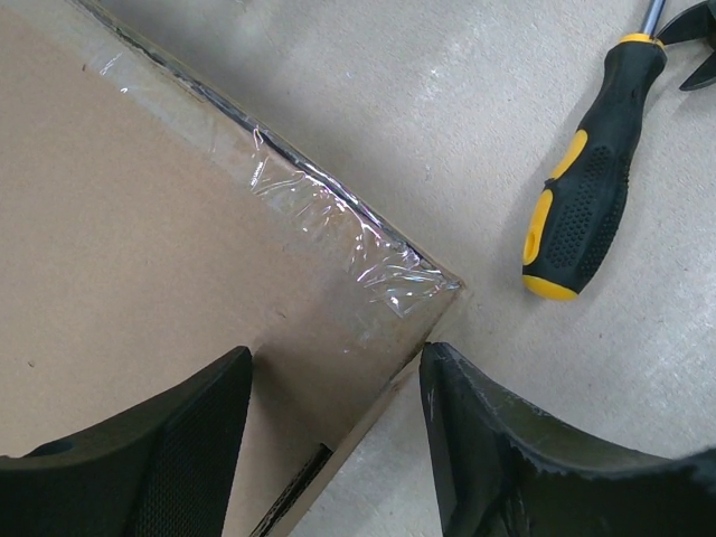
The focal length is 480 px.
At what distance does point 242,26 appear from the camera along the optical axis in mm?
232

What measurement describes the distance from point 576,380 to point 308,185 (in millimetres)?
126

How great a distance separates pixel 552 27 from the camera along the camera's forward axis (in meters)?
0.197

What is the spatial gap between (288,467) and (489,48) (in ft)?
0.596

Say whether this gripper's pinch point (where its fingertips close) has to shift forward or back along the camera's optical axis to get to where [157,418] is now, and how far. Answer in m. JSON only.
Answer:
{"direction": "back", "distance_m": 0.061}

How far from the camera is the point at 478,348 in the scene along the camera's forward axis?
193 millimetres

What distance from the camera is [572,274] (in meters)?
0.162

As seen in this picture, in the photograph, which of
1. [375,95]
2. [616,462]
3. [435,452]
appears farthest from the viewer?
[375,95]

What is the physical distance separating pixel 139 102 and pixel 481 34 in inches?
5.51

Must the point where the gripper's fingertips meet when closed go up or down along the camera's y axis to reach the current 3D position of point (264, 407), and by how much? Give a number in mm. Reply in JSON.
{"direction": "down", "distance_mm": 19}

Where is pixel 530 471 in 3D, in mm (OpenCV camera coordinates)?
(23, 27, 63)

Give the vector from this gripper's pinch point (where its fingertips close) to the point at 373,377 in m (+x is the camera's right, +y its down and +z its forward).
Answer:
(0.009, 0.008, -0.002)

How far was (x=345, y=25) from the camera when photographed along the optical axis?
0.720ft

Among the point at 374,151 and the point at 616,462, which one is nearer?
the point at 616,462

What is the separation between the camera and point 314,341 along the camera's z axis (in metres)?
0.150

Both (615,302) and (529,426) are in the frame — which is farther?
(615,302)

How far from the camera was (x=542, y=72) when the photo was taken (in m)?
0.196

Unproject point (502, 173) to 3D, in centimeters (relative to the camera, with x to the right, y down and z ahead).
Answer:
(6.0, -3.9, 19.6)

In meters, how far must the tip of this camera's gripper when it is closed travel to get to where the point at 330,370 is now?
0.007

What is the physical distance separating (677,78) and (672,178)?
39 mm

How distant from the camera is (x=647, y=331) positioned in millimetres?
178

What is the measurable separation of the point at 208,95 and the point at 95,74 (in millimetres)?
43

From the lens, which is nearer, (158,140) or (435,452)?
(435,452)

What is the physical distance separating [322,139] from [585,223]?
11.7 centimetres

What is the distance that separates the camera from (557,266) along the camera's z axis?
16.3 cm

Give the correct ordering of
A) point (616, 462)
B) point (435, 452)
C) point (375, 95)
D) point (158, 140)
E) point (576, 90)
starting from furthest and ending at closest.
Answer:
point (375, 95) → point (576, 90) → point (158, 140) → point (435, 452) → point (616, 462)

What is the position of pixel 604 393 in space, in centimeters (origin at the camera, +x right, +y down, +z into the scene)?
(9.4, 4.8, 18.0)
